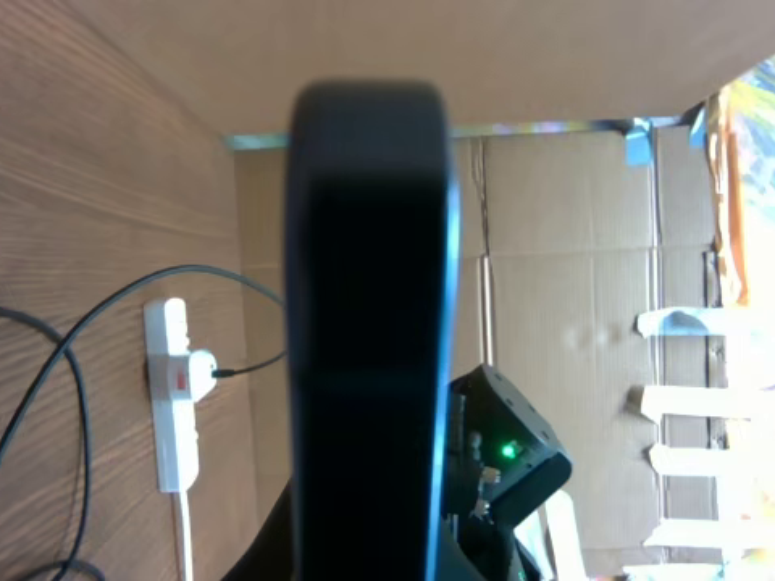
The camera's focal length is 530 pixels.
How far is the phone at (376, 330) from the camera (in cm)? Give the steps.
Actual size ≈ 1.6 cm
Edges: (288, 330), (449, 330)
Apparent size = 449 − 288 = 161 px
Distance from the camera = focal length × actual size ÷ apparent size = 530 × 1.6 ÷ 161 = 5.3 cm
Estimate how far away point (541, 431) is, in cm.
26.9
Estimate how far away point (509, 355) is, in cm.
94.3
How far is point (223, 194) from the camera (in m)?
0.853
